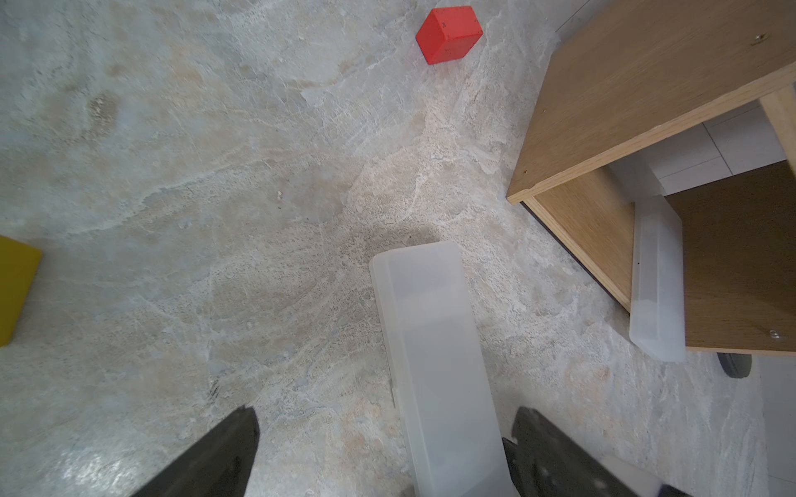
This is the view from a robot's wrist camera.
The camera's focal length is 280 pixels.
Prompt: Tell me which way, left or right, the TCP should go for the red block.
Response: right

Prompt: From the tips of the fingers, how far forward along the approach axis is the red block?
Response: 0.24m

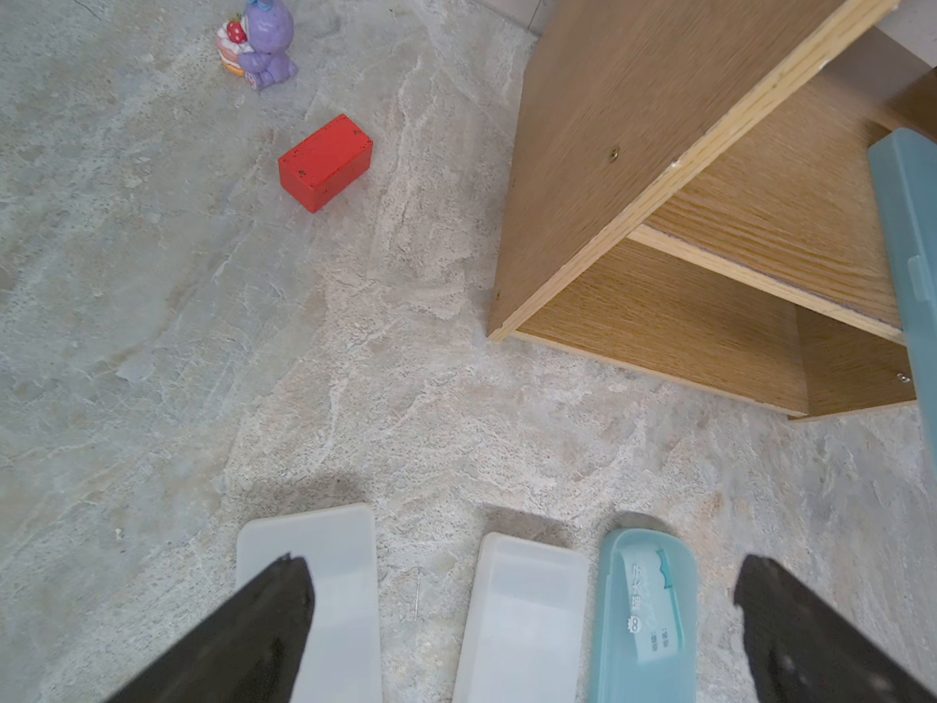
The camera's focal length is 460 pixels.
Prompt: Tell me which way, left or right, the TCP should go for the teal case at pixel (643, 648).
Response: right

Prompt: From the tips of the fingers, how far forward along the approach axis is the red block?
Response: 0.25m

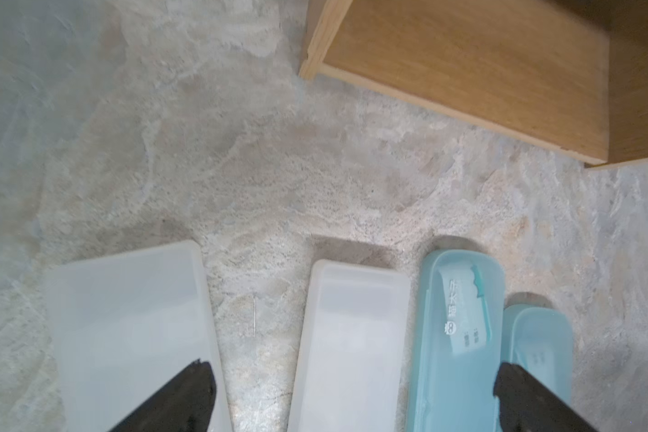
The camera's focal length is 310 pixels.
Prompt: Tell me which way, left or right, the TCP should go for the teal case at pixel (451, 401).
Response: right

Prompt: From the tips of the fingers, how far forward along the approach axis is the teal case at pixel (451, 401)?
Response: 0.08m

